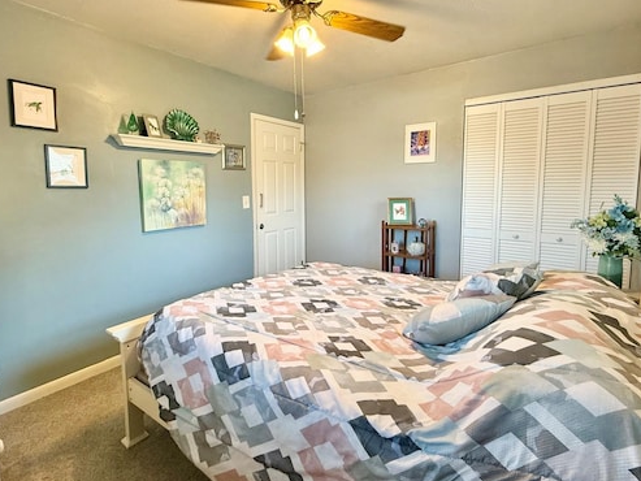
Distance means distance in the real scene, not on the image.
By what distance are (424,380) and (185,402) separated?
0.97 metres

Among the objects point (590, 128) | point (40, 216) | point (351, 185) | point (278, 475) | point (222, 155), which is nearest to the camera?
point (278, 475)

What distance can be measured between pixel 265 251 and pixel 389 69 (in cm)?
228

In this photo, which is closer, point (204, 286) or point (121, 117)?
point (121, 117)

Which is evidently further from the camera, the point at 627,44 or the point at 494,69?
the point at 494,69

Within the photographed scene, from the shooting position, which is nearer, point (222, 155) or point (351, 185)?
point (222, 155)

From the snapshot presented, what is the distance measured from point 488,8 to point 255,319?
2340mm

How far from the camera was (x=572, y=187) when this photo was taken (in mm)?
2736

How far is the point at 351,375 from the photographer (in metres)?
1.21

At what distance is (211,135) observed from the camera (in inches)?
124

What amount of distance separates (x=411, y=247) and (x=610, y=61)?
2.08 meters

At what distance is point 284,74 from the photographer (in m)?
3.34

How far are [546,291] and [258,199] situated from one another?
112 inches

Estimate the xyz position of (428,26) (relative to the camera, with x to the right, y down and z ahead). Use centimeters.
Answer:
(76, -152, 236)

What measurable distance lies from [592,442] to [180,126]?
3059 millimetres

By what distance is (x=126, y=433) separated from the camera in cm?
187

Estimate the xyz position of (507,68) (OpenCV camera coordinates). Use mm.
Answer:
(1599, -1484, 2884)

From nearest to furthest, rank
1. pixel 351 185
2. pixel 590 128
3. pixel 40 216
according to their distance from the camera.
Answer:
pixel 40 216
pixel 590 128
pixel 351 185

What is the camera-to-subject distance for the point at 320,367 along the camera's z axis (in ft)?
4.08

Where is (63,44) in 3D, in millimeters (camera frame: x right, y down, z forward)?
(-1706, -1299, 2163)

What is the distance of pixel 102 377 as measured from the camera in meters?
2.54

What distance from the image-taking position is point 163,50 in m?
2.69

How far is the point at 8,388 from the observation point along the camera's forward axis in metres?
2.15
